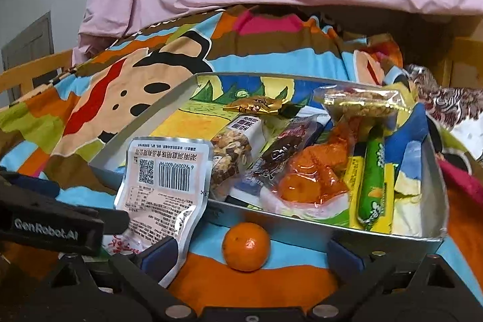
If the column index for the gold-edged bar at pixel column 360, row 103 were accidentally copied from the nut bar at pixel column 231, row 148, would it be too large or too small, with columns numbered left to right?
(a) too small (b) too large
(a)

Suppose a caption reads 'the mandarin at pixel column 246, row 246 appears on the right side of the gold-edged bar at pixel column 360, row 103'. Is the caption in error?
(a) no (b) yes
(b)

If the items were listed from top to bottom as they appear in the image, would the dark wrapped snack come after the mandarin at pixel column 246, row 246?
(a) yes (b) no
(b)

Suppose the gripper picks items starting from the bottom of the frame and working up. Which of the mandarin at pixel column 246, row 246 or the gold-edged bar at pixel column 360, row 103 does it pick second?
(a) the gold-edged bar (b) the mandarin
(a)

